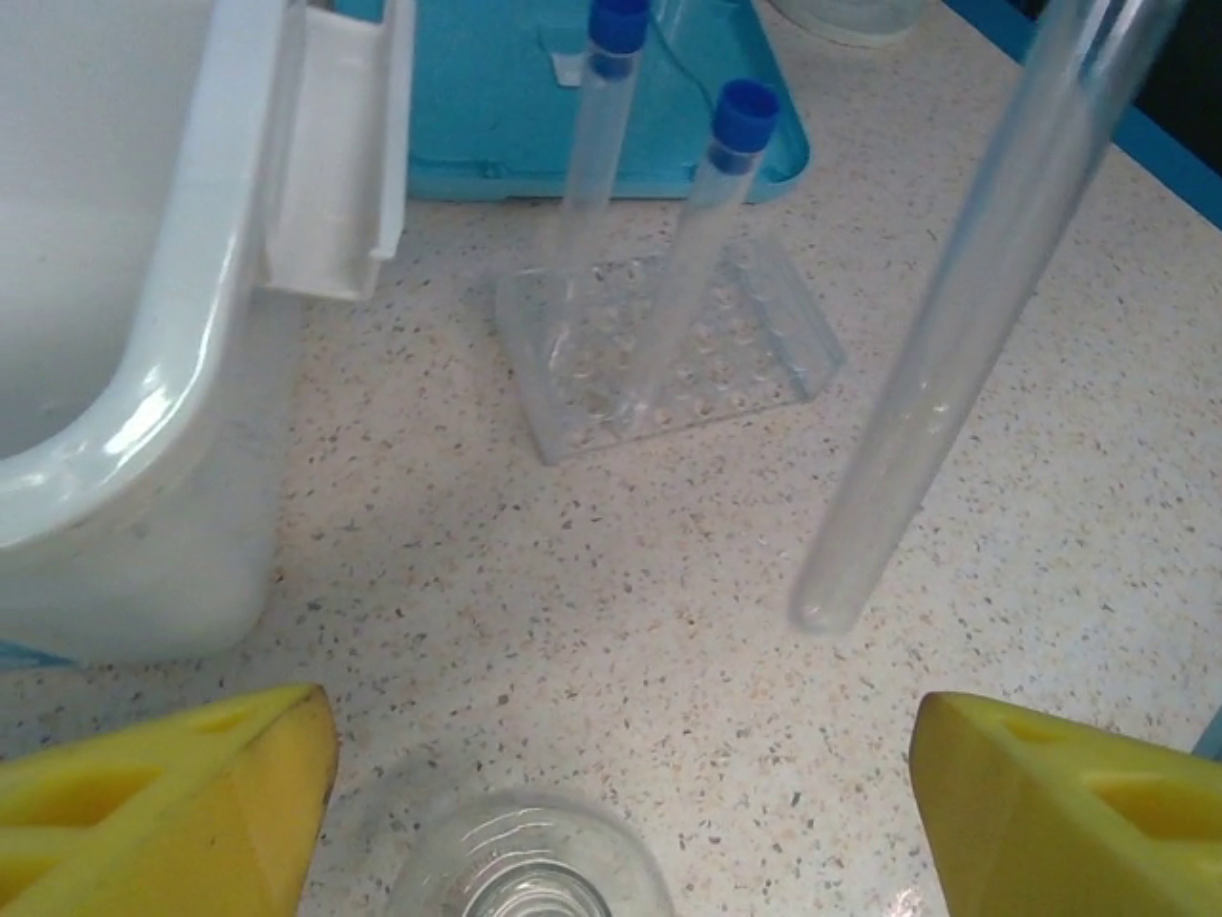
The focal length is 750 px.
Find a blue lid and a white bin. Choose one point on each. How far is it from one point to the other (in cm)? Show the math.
Blue lid: at (745, 119), depth ≈ 17.5 cm
White bin: at (205, 151), depth ≈ 12.6 cm
Offset in the image plane ≈ 10.5 cm
Depth offset = 17.5 - 12.6 = 4.9 cm
Straight-line distance = √(offset in the image plane² + depth offset²) = √(10.5² + 4.9²) = 11.6 cm
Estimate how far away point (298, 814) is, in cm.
8.5
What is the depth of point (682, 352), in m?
0.344
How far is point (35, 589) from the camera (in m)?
0.135
